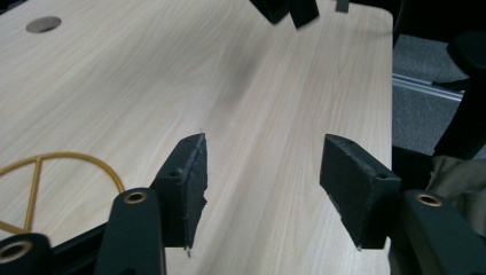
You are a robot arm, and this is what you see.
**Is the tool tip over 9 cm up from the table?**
yes

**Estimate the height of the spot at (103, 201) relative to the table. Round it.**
0 cm

